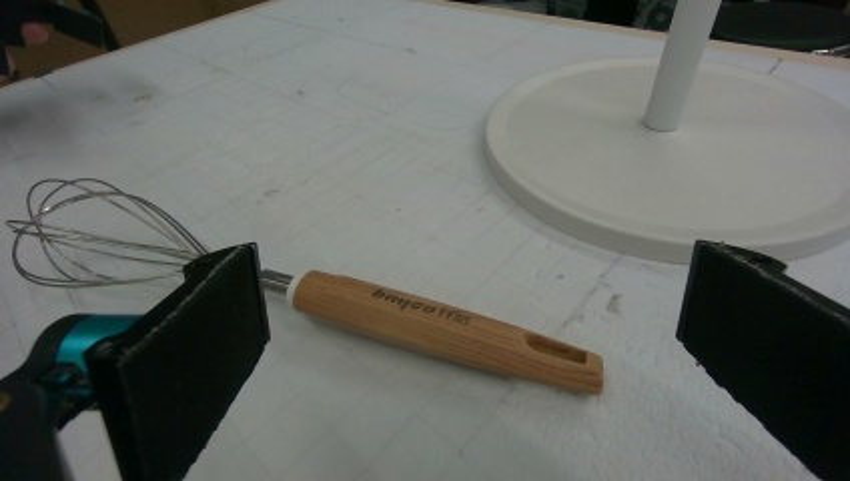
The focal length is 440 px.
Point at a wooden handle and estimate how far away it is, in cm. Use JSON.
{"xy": [448, 327], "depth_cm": 15.5}
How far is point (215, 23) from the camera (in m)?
0.570
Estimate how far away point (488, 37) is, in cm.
42.6
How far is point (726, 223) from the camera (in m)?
0.186
